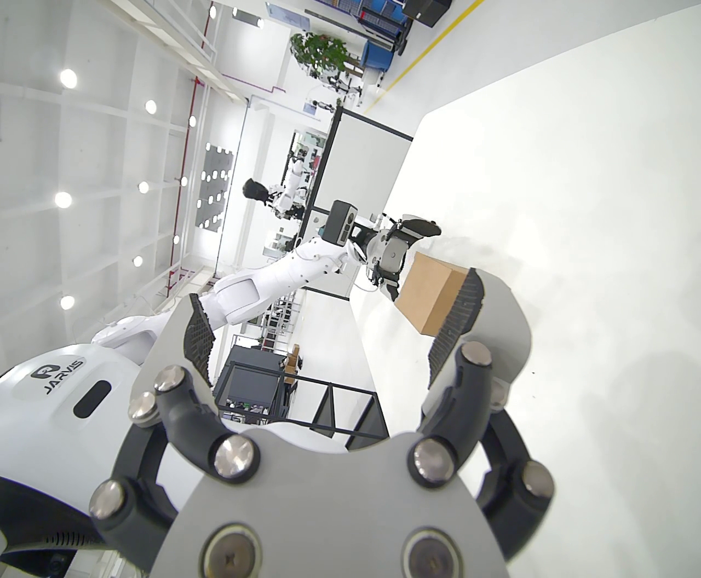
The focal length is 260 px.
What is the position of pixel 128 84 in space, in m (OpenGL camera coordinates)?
(-3.417, 3.279, -4.075)

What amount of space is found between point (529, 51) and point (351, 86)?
14.623 feet

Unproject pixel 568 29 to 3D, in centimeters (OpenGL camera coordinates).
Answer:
(105.3, 114.5, -101.3)

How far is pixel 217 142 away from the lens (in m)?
5.833

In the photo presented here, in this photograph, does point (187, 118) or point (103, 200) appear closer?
point (103, 200)

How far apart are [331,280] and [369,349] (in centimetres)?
60.3

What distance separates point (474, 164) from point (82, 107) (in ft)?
17.984

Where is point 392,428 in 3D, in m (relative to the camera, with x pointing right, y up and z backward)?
(0.093, -0.244, -0.432)

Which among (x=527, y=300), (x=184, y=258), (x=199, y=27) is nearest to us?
(x=527, y=300)

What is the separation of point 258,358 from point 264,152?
4463mm

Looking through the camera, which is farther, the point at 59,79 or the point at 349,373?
the point at 59,79

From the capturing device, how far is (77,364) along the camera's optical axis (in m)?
0.388

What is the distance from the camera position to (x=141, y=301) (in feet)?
18.243

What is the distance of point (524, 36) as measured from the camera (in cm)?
130.2

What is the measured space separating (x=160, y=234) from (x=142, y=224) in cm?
51.8

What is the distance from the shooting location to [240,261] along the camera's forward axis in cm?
641.8

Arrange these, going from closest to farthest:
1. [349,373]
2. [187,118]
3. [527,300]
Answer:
[527,300] < [349,373] < [187,118]

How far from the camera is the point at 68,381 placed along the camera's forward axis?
1.167 feet

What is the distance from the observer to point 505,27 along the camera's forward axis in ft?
4.872

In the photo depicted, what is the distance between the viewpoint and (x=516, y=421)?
0.236m

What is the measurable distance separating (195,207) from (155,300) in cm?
230.4

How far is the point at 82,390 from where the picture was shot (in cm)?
36.2

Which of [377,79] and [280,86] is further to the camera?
[280,86]
